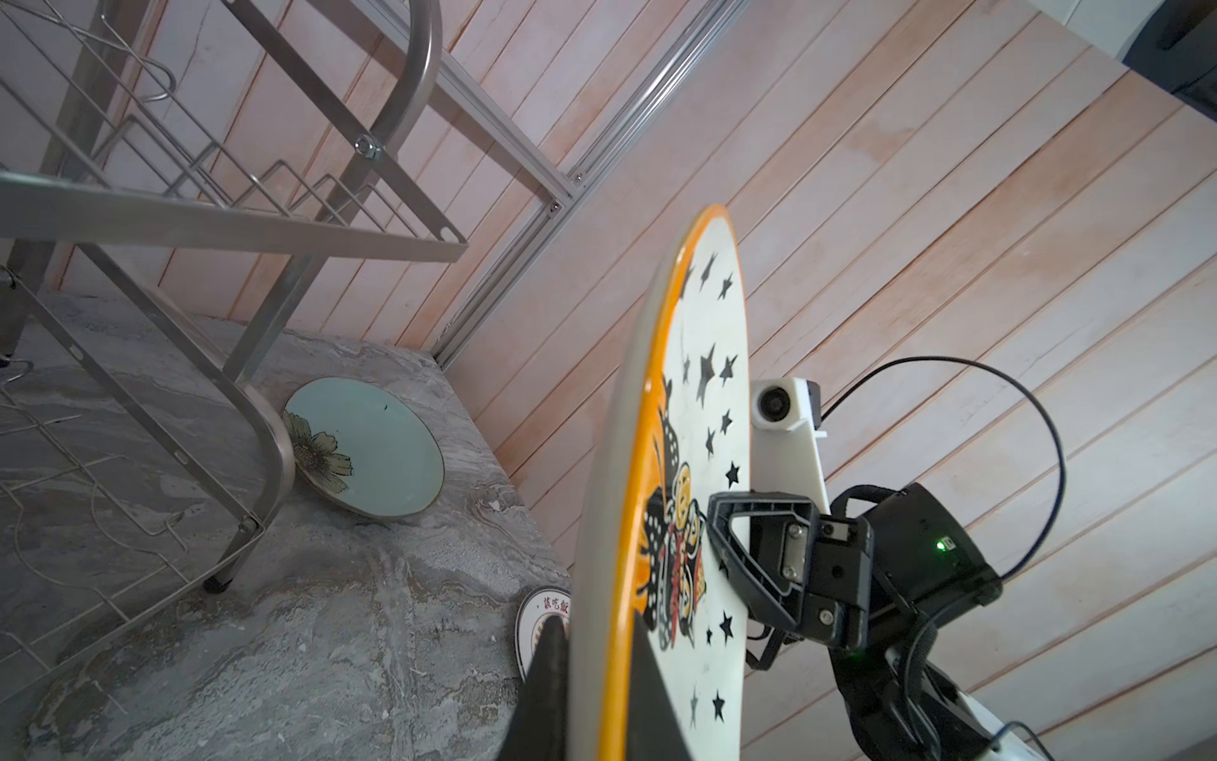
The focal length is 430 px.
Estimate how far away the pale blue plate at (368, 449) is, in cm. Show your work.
Physical size: about 19.3 cm
Edge pixels: (301, 387), (423, 510)
Apparent size = sqrt((423 - 301)^2 + (510 - 387)^2) = 173 px
Distance = focal length * physical size / apparent size = 430 * 19.3 / 173 = 48.0 cm
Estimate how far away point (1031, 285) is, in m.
0.515
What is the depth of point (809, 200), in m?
0.603
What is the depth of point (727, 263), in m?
0.173
